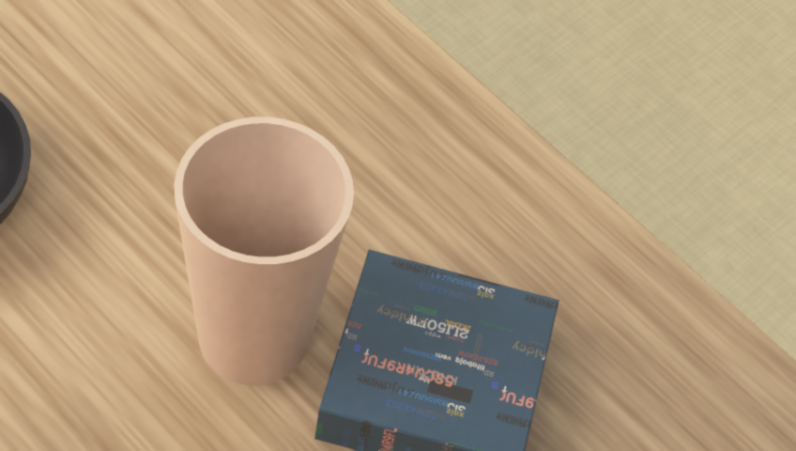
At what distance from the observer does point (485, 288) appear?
71.9 centimetres

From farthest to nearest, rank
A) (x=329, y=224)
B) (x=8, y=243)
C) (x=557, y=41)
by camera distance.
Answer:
(x=557, y=41)
(x=8, y=243)
(x=329, y=224)

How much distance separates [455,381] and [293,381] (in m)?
0.071

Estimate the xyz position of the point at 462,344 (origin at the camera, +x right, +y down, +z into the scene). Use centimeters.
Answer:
(2.6, 4.9, 70.3)

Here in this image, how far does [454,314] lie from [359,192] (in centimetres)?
9.1

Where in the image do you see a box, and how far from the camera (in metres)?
(436, 362), 0.697 metres

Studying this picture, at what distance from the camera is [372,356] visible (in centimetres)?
69.6

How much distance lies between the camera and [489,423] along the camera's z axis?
26.94 inches

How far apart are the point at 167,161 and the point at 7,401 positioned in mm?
137

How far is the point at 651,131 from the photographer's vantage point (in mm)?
1856

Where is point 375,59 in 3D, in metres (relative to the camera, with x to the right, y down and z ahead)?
(-0.011, -0.079, 0.817)

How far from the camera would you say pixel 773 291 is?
1.756 meters

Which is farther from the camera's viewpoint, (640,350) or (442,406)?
(640,350)

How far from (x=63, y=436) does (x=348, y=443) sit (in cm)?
11.5

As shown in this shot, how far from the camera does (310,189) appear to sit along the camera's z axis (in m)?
0.671

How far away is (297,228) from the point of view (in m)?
0.693

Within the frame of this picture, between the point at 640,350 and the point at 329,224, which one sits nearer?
the point at 329,224

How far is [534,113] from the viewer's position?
1852mm
